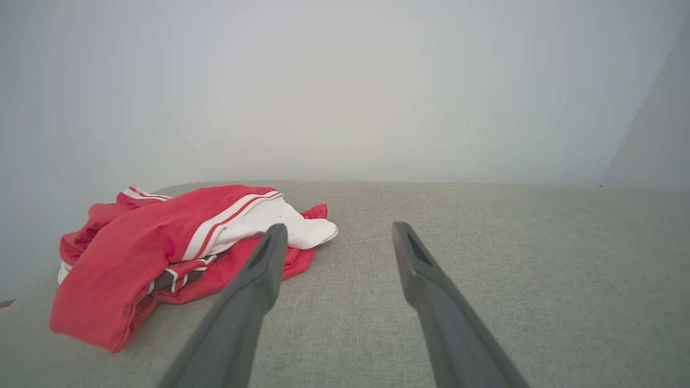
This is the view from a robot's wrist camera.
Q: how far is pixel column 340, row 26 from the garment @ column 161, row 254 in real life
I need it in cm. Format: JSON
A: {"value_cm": 42.3}
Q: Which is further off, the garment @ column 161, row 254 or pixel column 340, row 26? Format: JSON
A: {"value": "pixel column 340, row 26"}
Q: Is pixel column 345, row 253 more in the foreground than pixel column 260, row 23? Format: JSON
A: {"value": true}
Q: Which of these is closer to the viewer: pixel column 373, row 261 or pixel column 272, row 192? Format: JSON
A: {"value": "pixel column 373, row 261"}
